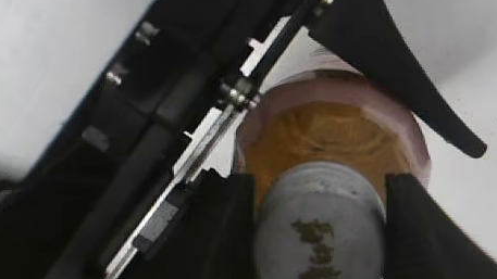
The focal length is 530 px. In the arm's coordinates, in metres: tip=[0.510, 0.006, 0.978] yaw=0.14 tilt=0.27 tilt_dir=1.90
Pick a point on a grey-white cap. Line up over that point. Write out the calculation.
Grey-white cap: at (320, 237)
Going straight down, the gripper lands at: (322, 216)
Gap right in the image ≈ 0.000 m
Gap up in the image ≈ 0.002 m
Image right, in the arm's axes = (cos(yaw), sin(yaw)) = (cos(0.14), sin(0.14)) = (0.990, 0.140)
Image up, in the arm's axes = (-sin(yaw), cos(yaw)) = (-0.140, 0.990)
Move = gap right × image right + gap up × image up = 0.000 × (0.990, 0.140) + 0.002 × (-0.140, 0.990) = (0.000, 0.002) m
Target = tip + move = (0.510, 0.006) + (0.000, 0.002) = (0.510, 0.008) m
Length of the move = √(0.000² + 0.002²) = 0.002 m
Already lined up (within 0.02 m)? 0.002 < 0.02, so yes
